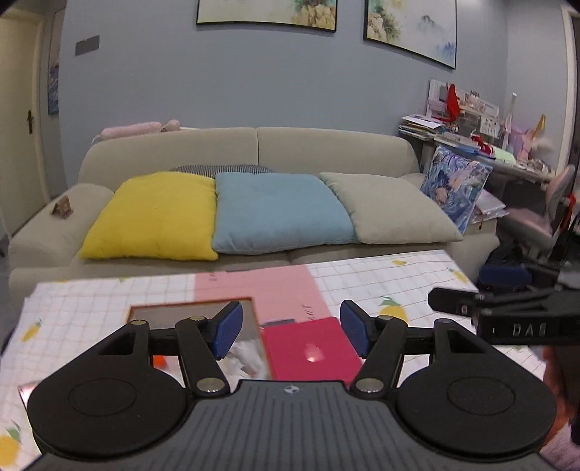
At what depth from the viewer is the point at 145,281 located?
60.9 centimetres

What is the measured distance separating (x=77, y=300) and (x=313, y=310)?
0.580 metres

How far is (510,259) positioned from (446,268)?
1.788 ft

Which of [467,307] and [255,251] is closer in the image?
[467,307]

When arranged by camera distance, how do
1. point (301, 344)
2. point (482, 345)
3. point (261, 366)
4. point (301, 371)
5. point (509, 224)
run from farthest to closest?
point (509, 224) → point (261, 366) → point (301, 344) → point (301, 371) → point (482, 345)

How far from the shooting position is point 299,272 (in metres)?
0.688

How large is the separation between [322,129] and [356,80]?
40.6 cm

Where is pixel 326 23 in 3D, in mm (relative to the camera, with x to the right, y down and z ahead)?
(202, -1231, 1145)

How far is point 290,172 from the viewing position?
4.380 ft

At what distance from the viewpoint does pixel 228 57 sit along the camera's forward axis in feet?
3.850

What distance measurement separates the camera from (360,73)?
135.6cm

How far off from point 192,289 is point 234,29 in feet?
4.410

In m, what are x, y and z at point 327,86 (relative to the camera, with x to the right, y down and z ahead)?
(0.215, -0.898, 1.365)

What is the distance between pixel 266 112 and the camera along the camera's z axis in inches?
53.98

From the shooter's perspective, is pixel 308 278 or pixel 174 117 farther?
pixel 174 117

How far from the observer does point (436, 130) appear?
4.330ft

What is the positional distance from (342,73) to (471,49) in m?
1.191

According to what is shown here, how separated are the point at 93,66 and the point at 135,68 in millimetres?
286

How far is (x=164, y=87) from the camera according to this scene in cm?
116.7

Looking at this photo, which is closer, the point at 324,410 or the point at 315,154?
the point at 324,410

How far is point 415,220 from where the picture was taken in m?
0.817

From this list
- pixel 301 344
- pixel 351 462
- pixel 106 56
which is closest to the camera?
pixel 351 462

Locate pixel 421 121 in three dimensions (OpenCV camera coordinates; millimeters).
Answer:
(822, -757, 1431)
